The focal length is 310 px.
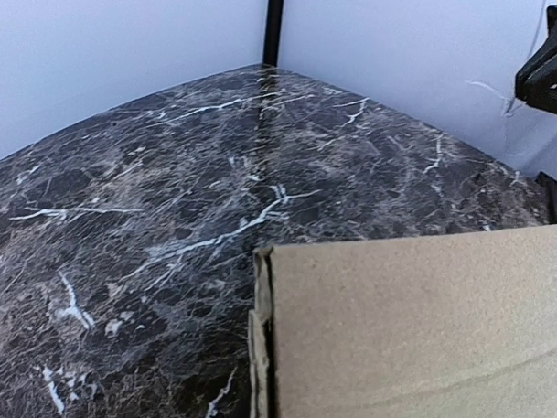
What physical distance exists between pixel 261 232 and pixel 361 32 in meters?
0.567

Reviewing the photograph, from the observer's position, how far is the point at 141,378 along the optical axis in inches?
7.07

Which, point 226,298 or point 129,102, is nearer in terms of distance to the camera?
point 226,298

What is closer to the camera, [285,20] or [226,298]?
[226,298]

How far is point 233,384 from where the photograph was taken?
7.37 inches

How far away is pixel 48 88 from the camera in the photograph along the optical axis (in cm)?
38.9

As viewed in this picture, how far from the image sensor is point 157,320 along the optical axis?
215mm

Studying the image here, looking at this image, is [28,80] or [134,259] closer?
[134,259]

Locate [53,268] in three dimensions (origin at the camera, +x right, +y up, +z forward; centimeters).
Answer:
(-20.5, -5.4, 23.2)

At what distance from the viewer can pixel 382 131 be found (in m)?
0.498

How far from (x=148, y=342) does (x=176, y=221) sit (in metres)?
0.127

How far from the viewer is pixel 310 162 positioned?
0.400 meters

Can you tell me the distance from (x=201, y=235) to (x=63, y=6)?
1.425ft

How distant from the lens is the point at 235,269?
0.261 m

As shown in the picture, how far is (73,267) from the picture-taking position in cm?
23.7

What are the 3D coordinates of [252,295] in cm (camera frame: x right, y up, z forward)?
(-2.0, -7.0, 24.5)

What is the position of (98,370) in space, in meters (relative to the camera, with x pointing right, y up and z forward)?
(-0.127, -0.115, 0.176)

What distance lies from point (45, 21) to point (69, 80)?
11.5 centimetres

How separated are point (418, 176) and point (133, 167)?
0.375 m

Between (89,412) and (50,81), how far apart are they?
1.583 feet

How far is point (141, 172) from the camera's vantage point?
34.8 cm

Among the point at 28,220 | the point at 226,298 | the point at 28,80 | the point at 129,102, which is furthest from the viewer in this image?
the point at 129,102

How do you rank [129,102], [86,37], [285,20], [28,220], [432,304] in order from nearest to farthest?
[432,304] → [28,220] → [86,37] → [129,102] → [285,20]
